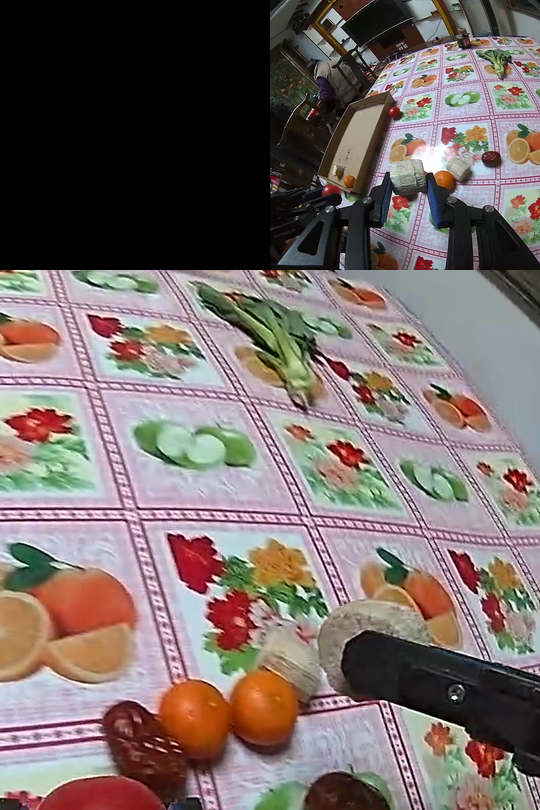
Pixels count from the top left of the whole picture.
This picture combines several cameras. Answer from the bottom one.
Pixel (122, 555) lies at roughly 11.9 inches from the camera.
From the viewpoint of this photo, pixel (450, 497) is 20.7 inches away.
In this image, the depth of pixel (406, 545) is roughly 17.2 inches.
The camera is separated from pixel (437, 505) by 19.8 inches.
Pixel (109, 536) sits 12.1 inches from the camera.
